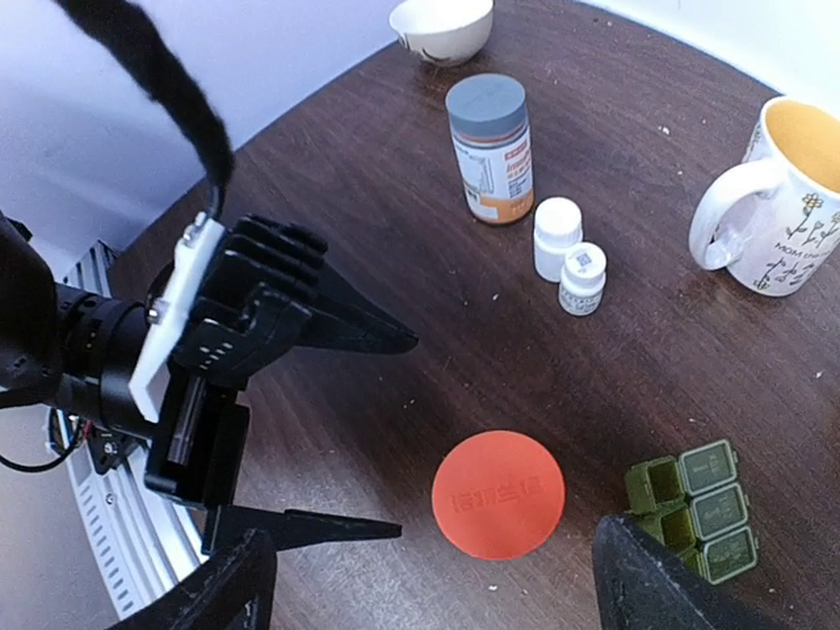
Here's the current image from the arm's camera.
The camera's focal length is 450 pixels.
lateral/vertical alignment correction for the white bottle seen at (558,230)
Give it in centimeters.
7.8 right and 2.8 up
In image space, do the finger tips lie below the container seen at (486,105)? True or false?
True
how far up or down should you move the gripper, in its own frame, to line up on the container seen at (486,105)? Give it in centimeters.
10.2 up
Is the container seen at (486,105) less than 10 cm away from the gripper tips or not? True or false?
False
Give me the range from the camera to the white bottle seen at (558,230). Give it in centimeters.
26.1
